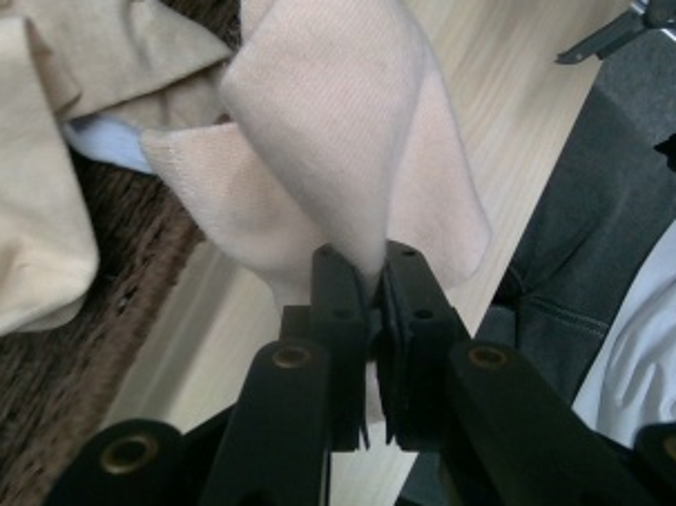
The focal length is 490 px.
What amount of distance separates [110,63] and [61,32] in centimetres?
2.5

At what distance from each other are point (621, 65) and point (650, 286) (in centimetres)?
103.1

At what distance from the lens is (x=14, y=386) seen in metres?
0.210

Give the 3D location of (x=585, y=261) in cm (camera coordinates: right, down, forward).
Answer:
(20.0, 0.7, 39.9)

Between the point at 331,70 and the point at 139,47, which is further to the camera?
the point at 139,47

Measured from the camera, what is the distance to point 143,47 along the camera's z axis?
0.665 feet

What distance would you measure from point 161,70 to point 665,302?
381mm

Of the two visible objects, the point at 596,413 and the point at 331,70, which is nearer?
the point at 331,70

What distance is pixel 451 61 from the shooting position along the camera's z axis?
0.288 metres

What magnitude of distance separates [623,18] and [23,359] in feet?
1.072

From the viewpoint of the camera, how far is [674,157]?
52.6 cm

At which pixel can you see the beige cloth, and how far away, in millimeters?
(335, 150), 95 millimeters

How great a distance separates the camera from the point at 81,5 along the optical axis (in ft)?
0.639

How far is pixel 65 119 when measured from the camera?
20.6cm

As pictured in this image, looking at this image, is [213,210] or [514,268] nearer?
[213,210]

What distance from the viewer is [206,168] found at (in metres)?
0.101

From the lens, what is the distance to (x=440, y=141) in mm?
115

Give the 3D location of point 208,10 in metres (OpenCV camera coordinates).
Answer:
(-0.065, -0.121, 0.238)
